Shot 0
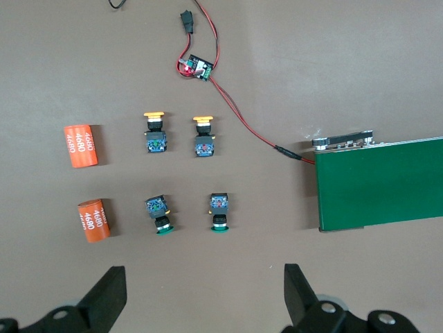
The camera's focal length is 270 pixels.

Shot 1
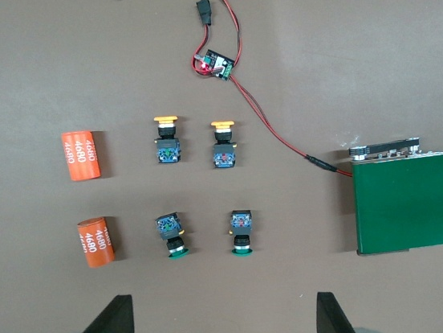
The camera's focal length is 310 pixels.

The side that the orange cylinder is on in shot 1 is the left.
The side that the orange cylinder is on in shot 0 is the left.
